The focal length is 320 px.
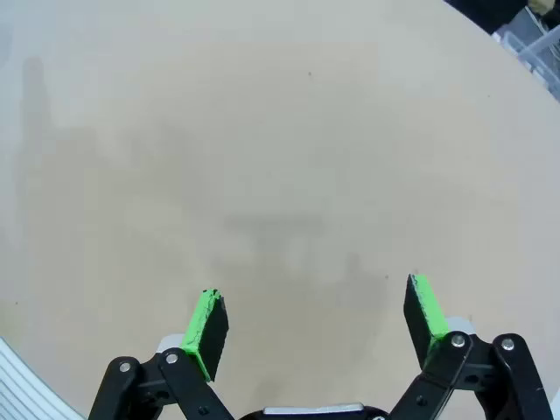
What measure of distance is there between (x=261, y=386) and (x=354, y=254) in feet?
0.42

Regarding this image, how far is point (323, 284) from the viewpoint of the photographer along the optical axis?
236 millimetres

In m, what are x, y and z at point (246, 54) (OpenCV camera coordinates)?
(-0.036, -0.150, 0.267)

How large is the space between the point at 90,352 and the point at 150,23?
318 millimetres

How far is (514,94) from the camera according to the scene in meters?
0.28

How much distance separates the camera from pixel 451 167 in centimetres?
26.1

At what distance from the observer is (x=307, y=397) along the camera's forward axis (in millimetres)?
223

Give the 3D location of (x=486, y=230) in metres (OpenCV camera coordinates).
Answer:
(0.188, 0.013, 0.256)

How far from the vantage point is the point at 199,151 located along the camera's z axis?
0.811 ft

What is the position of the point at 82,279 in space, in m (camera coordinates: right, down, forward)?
(-0.165, 0.052, 0.220)

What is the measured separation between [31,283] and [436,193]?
0.37 meters

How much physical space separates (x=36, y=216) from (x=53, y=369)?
13.9 cm

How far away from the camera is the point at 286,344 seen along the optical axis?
0.23m

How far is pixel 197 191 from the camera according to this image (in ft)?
0.79

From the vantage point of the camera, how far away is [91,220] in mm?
230

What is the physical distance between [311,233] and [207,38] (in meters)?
0.21

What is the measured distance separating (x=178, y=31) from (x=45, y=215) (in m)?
0.22

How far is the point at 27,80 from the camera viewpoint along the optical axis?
0.800 feet
